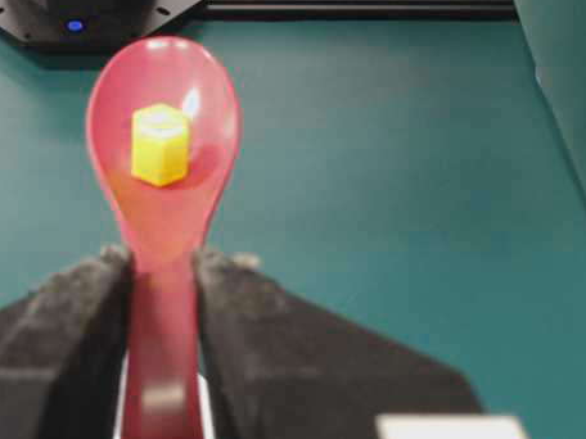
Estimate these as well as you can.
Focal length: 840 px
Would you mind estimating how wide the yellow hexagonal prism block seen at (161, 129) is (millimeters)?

I'd estimate 14 mm.

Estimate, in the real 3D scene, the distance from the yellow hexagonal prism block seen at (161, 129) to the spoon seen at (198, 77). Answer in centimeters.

Close to 2.8 cm.

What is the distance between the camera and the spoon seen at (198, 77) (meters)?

Roughly 0.214 m.

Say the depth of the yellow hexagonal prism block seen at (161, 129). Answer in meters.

About 0.193 m from the camera.

